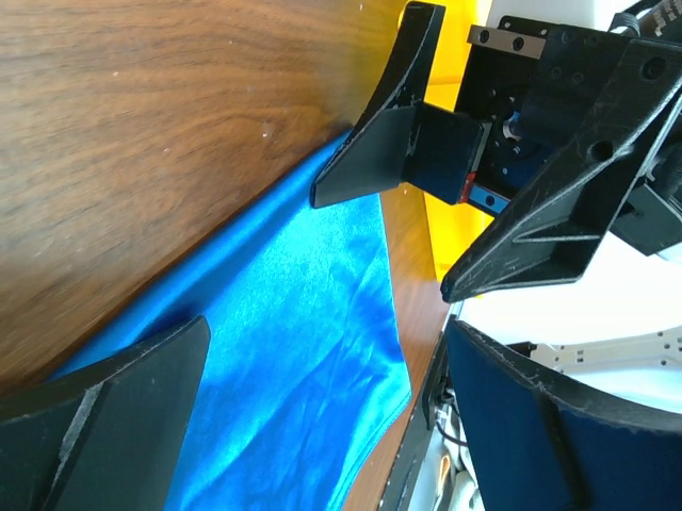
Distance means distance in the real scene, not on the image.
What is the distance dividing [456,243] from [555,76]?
0.304 m

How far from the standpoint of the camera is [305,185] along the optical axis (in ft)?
0.691

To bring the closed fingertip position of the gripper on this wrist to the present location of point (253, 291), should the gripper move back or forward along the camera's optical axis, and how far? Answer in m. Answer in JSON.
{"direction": "forward", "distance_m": 0.032}

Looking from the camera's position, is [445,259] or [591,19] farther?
[445,259]

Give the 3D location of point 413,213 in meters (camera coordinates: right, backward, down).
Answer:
(0.066, -0.418, -0.046)

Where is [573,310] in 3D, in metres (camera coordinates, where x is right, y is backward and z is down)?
(0.456, -0.833, 0.104)

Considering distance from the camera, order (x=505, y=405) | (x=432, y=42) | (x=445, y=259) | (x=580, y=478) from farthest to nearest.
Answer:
1. (x=445, y=259)
2. (x=432, y=42)
3. (x=505, y=405)
4. (x=580, y=478)

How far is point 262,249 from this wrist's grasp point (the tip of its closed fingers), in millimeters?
54

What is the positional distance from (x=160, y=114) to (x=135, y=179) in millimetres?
23

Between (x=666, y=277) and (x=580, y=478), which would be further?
(x=666, y=277)

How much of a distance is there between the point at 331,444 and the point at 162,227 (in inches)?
8.04

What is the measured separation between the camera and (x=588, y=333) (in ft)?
2.756

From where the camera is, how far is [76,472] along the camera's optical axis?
0.076 metres

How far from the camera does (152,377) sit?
0.106 metres

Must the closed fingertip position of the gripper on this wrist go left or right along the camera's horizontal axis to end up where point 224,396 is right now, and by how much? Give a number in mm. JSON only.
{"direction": "left", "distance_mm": 43}

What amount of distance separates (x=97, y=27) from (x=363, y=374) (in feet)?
0.882

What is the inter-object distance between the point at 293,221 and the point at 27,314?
0.120m

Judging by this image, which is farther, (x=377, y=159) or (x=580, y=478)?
(x=377, y=159)

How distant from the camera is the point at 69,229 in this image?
10.8cm

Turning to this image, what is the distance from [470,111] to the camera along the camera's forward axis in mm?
234

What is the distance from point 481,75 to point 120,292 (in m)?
0.207

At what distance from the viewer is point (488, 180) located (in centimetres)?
24.0

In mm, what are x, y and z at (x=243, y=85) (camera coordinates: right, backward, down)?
(-41, -164, -69)

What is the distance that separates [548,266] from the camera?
19.5 centimetres

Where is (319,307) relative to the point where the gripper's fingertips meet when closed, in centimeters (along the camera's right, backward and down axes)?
(-0.9, -9.3, 0.4)

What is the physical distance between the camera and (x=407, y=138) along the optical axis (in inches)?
9.57

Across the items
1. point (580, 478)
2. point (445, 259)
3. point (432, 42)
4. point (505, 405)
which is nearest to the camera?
point (580, 478)
